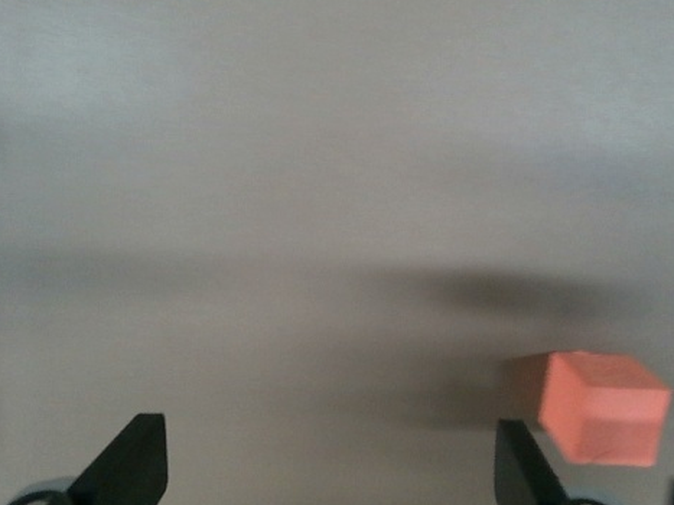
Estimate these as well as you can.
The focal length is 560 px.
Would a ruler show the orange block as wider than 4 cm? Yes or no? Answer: Yes.
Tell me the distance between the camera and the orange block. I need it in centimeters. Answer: 37.9 cm.
